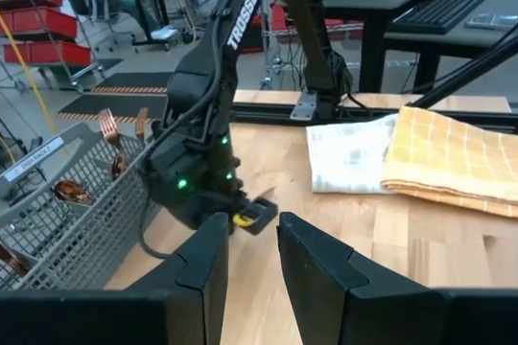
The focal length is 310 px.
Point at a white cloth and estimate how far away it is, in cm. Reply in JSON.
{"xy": [347, 145], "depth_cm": 60.5}
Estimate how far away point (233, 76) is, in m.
0.375
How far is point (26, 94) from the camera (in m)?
3.859
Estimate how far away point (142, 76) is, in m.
3.716
